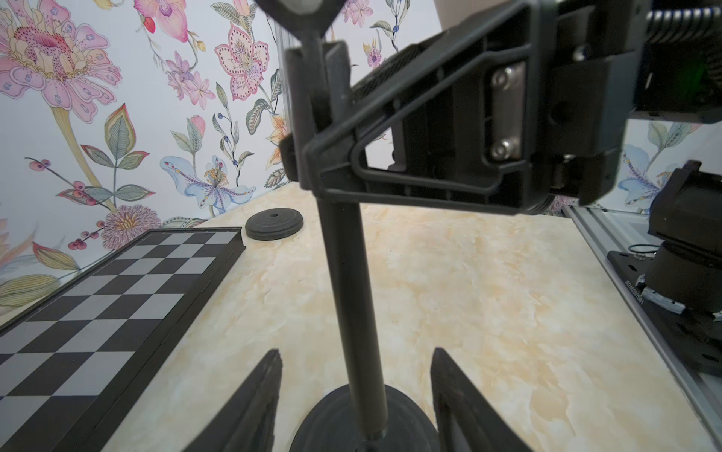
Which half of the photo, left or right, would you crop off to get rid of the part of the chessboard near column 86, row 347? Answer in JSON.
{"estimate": "left"}
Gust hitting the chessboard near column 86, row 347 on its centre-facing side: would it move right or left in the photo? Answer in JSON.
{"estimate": "left"}
